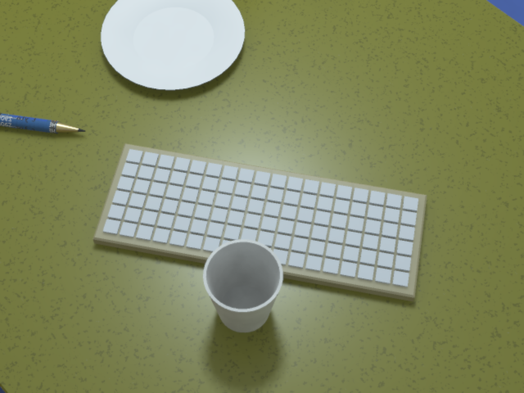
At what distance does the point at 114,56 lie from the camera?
110.3 centimetres

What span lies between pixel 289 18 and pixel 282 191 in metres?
0.274

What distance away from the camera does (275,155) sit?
1047 millimetres

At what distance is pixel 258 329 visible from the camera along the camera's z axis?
93.6cm

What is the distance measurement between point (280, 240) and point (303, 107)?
19.5cm

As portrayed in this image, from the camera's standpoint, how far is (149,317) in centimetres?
94.2

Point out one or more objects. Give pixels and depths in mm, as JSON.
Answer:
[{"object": "plate", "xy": [172, 40], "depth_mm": 1129}, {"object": "keyboard", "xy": [268, 212], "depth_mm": 988}]

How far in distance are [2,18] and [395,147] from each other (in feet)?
1.766

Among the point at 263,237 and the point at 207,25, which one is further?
the point at 207,25

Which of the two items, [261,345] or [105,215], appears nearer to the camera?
[261,345]

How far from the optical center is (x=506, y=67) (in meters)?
1.115

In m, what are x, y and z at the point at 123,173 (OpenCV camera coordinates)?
(-0.160, -0.026, 1.012)

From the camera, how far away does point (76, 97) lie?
108.7 centimetres

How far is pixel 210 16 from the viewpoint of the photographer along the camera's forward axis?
45.13 inches

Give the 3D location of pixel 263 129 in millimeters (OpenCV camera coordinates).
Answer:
(1, -81, 1065)

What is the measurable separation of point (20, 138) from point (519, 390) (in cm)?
63.5

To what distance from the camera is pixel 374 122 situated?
3.516 feet

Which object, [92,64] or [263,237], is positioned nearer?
[263,237]
